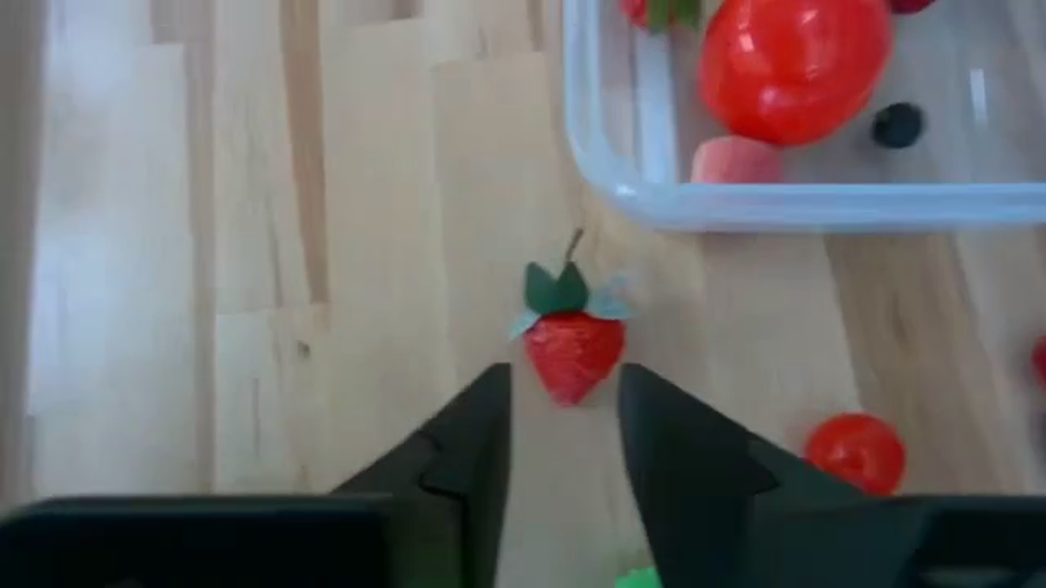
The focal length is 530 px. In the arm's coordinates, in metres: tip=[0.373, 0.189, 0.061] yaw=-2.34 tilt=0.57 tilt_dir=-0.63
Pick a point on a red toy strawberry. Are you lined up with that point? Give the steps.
Red toy strawberry: at (572, 327)
Where the gripper would land: (576, 398)
Offset right in the image: about 0.000 m
Offset up in the image: about 0.021 m
Image right, in the arm's axes = (cos(yaw), sin(yaw)) = (cos(-2.34), sin(-2.34)) = (-0.696, -0.718)
Image up, in the arm's axes = (-sin(yaw), cos(yaw)) = (0.718, -0.696)
Move = offset right * image right + offset up * image up = 0.000 * (-0.696, -0.718) + 0.021 * (0.718, -0.696) = (0.015, -0.015) m
Target = tip + move = (0.373, 0.189) + (0.015, -0.015) = (0.388, 0.174) m
Distance to move = sqrt(0.015^2 + (-0.015)^2) = 0.021 m
Lined up (within 0.02 m)? 0.021 >= 0.02, so no
